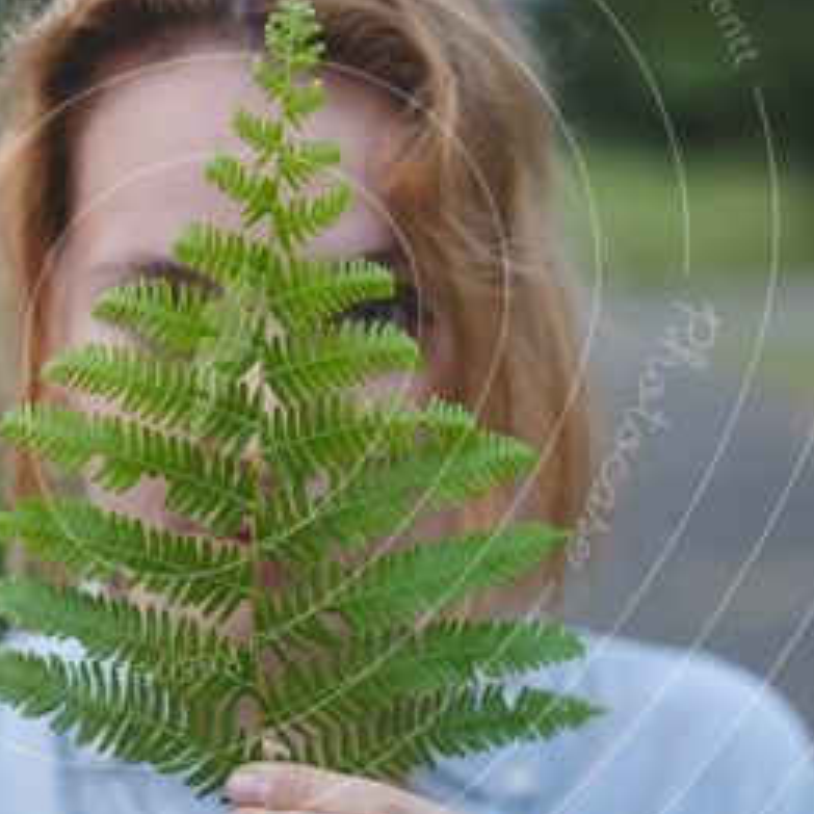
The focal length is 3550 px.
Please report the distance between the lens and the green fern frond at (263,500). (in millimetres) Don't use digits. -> One thousand twelve millimetres.
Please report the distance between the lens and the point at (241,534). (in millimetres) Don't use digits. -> One thousand twenty-nine millimetres.
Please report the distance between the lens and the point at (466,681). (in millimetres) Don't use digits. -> One thousand three millimetres.
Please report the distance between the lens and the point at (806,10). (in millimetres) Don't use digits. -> One thousand three hundred seventy-five millimetres.
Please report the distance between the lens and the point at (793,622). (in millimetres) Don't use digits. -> One thousand five hundred forty millimetres.
